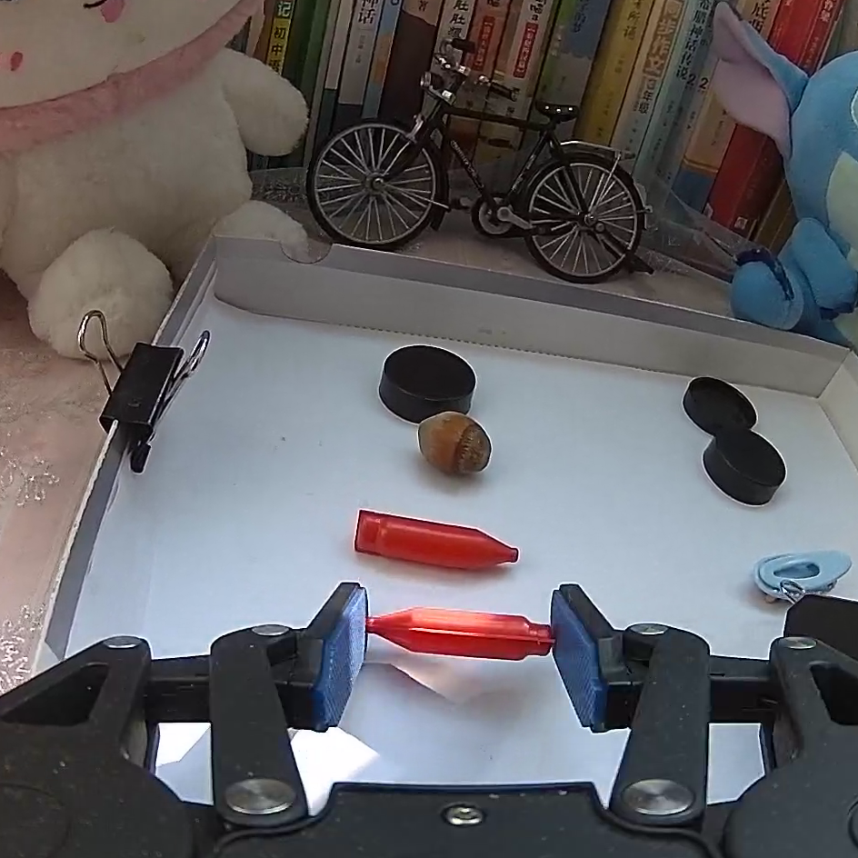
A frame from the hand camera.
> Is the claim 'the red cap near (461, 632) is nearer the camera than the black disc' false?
no
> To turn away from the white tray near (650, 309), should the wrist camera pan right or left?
left
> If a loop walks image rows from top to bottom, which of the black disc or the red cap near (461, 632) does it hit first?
the black disc
